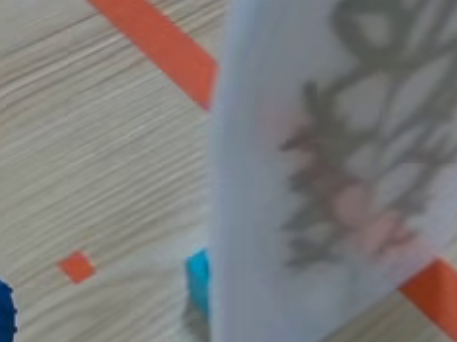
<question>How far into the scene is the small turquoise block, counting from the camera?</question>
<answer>The small turquoise block sits about 23.6 centimeters away.</answer>
